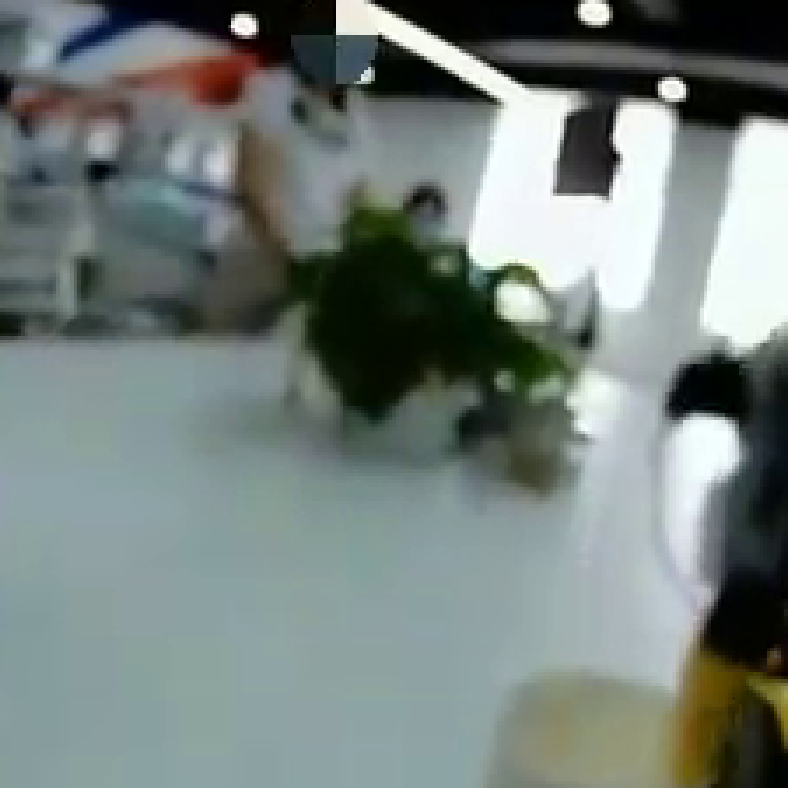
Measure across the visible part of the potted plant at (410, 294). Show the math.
Physical size ≈ 31.3 cm
Edge pixels: (364, 207), (476, 417)
Size in the image = √((476 - 364)² + (417 - 207)²) = 238 px
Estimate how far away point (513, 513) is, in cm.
80.5
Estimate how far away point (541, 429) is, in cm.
91.2
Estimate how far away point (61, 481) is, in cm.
66.2
